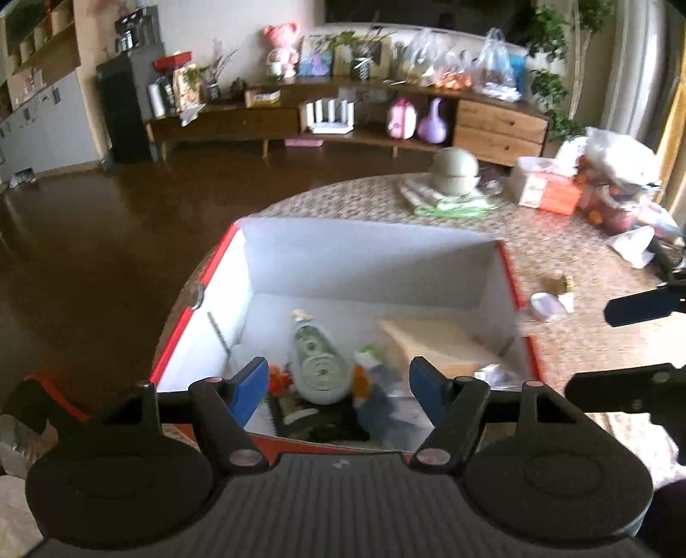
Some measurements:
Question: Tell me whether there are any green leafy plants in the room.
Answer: Yes, there are.

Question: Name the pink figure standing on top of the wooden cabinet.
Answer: It looks like a pink toy bear.

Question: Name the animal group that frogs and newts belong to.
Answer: Frogs and newts are amphibians.

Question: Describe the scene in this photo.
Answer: A black gripper with blue-tipped fingers is over an open white box with red edges, which holds assorted small items and sits on a speckled table. Behind it is a room with a dark, shiny floor and a low wooden cabinet topped with plants, plastic bags and ornaments.

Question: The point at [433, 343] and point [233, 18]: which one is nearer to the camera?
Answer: the point at [433, 343]

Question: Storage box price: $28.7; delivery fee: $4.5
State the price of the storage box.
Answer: The storage box is priced at $28.7.

